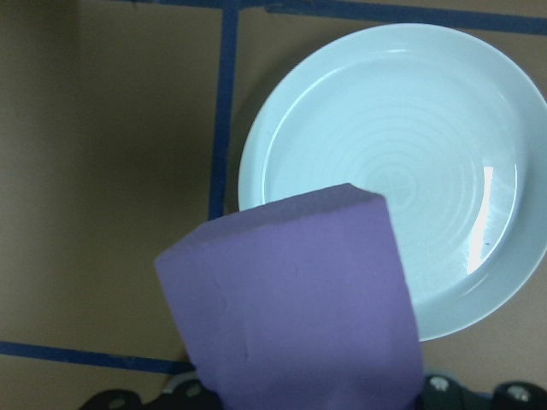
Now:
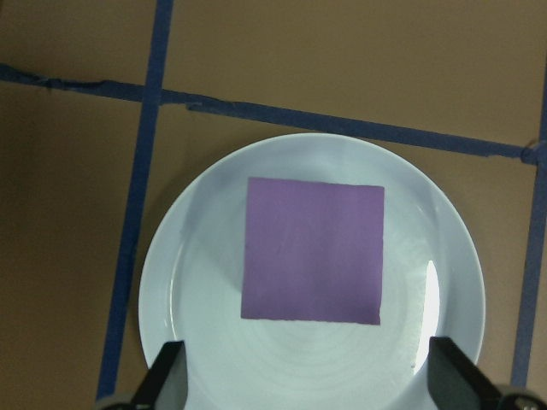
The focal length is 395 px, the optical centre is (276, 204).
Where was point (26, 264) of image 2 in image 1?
[135, 170]
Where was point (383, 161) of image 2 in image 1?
[465, 48]
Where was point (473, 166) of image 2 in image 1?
out of view
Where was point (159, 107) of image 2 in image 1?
[239, 12]
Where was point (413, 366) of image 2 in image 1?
[488, 243]
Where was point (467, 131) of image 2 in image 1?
out of view
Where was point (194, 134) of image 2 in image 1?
[274, 37]
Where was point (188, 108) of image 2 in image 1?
[267, 11]
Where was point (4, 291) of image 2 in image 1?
[120, 195]
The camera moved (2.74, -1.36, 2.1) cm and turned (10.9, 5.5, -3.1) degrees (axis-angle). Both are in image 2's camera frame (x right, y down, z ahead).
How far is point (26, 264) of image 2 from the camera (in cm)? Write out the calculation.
Match in image 1: (135, 170)
Lens distortion: small
Corrected for the turn = (135, 170) rotated by (-10.9, -5.5, 3.1) degrees = (91, 237)
Disparity in x = 91 - 26 = 65 px
Pixels from centre = 91 - 276 = -185 px
Depth = (focal length * move right - pixels from centre * move ahead) / disparity = (395 * 2.74 - (-185) * 2.1) / 65 = (1082.3 - (-388.5)) / 65 = 1470.8 / 65 = 22.6 cm
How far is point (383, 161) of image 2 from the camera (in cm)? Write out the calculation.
Match in image 1: (465, 48)
Lens distortion: small
Corrected for the turn = (465, 48) rotated by (-10.9, -5.5, 3.1) degrees = (418, 142)
Disparity in x = 418 - 383 = 35 px
Pixels from centre = 418 - 276 = 142 px
Depth = (focal length * move right - pixels from centre * move ahead) / disparity = (395 * 2.74 - 142 * 2.1) / 35 = (1082.3 - 298.2) / 35 = 784.1 / 35 = 22.4 cm
